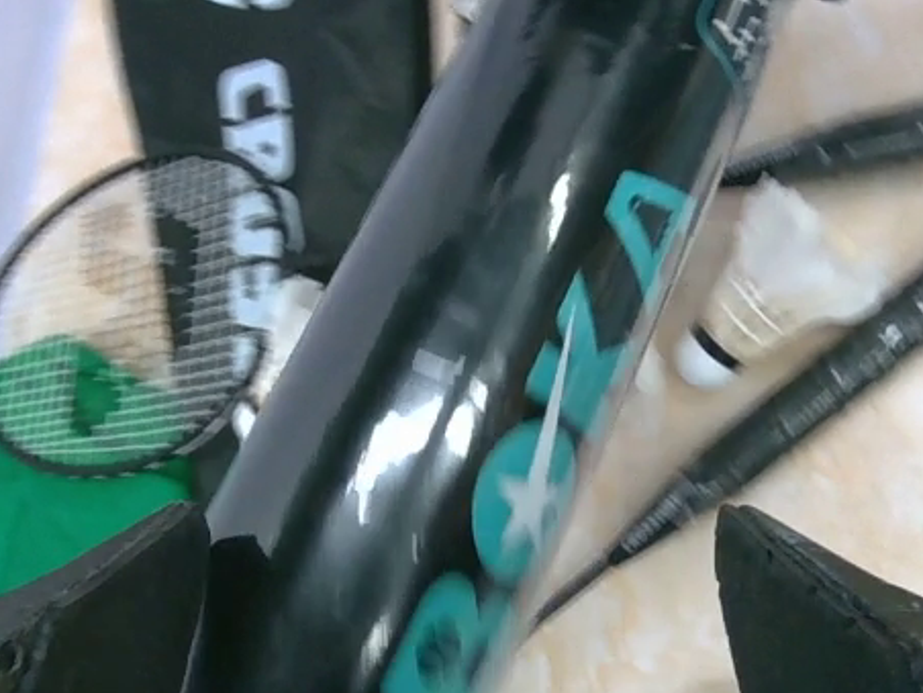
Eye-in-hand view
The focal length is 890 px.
[request] Suppose the frame gets spun around a half turn. Would the racket then be to the right or left of the shuttlecock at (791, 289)? Return JSON.
[reply] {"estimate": "right"}
[request] Looking from the camera, where would a wedge on the shuttlecock stop it from drifting sideways into the racket, left or right? Return JSON.
[reply] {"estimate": "left"}
[request] If the camera's view of one object were obstructed by the other after lining them up, which would be getting obstructed, the shuttlecock or the racket? Return JSON.
[reply] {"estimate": "the racket"}
